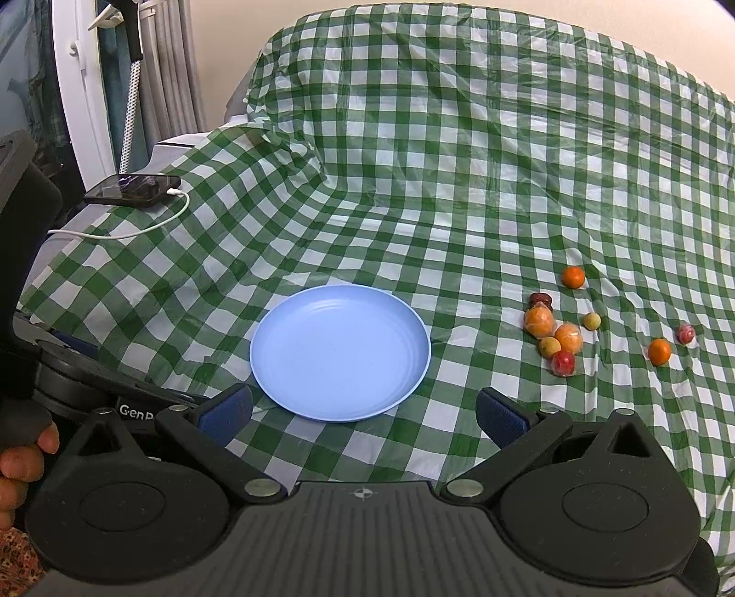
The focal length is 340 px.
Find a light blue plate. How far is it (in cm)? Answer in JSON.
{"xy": [340, 351], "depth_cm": 38.6}
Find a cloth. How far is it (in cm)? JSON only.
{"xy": [442, 156], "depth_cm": 59.4}
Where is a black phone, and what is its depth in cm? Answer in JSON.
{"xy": [118, 189], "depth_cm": 36.9}
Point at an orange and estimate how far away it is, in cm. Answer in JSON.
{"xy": [659, 351], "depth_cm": 33.4}
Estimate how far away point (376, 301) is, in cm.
43.0
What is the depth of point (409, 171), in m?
0.613
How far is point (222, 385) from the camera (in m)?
0.335
